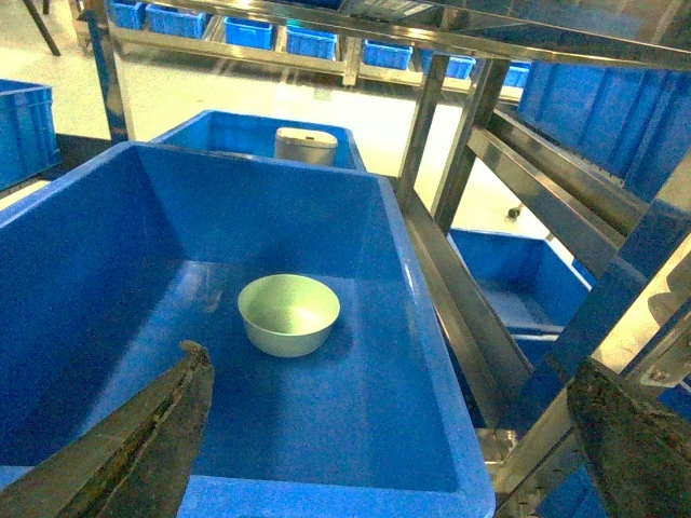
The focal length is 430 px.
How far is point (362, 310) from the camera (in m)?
0.576
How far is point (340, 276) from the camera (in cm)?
67.2
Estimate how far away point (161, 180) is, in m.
0.595
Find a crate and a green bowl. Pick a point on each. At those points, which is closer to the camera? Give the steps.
Crate: pixel (432, 357), depth ≈ 28.7 cm
Green bowl: pixel (288, 313), depth ≈ 56.7 cm
Depths: 28.7 < 56.7
Answer: crate
